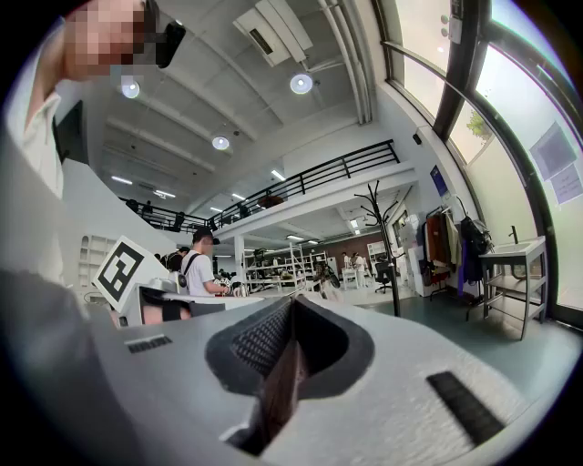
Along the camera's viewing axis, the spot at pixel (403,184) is 2.4 m out.
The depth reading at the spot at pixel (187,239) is 5.1 m.
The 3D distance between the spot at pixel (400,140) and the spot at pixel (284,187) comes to 3.3 m.
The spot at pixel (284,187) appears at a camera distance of 4.2 m.
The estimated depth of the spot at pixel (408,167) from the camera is 2.3 m.
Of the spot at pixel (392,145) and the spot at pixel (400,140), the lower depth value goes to the spot at pixel (400,140).
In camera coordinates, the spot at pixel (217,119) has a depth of 3.7 m.
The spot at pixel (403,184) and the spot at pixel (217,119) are 5.9 m apart.
